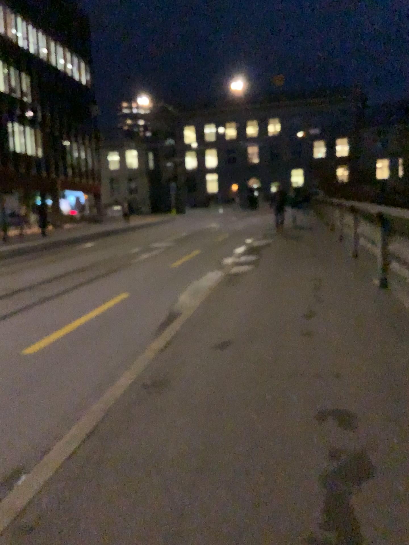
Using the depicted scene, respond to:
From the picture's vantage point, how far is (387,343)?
162 inches

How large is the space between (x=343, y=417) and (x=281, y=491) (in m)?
0.84

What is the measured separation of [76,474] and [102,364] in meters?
1.93

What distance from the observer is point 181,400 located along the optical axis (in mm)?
3328

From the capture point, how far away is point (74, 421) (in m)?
3.29

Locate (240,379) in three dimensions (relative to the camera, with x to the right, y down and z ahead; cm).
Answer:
(29, 89, 365)

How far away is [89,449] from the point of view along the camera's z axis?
275 centimetres

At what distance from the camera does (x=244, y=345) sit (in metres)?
4.48

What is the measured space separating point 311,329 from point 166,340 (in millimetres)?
1517

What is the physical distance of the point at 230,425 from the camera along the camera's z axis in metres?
2.90

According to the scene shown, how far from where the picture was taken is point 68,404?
11.7 ft

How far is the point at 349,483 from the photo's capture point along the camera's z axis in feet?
7.28

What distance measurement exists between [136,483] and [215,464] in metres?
0.43

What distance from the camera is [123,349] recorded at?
15.6ft

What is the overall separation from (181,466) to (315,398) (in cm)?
114

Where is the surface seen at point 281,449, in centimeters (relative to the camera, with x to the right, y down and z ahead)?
(44, 103, 258)

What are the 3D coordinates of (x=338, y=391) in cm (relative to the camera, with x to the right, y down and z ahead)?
(95, 88, 324)
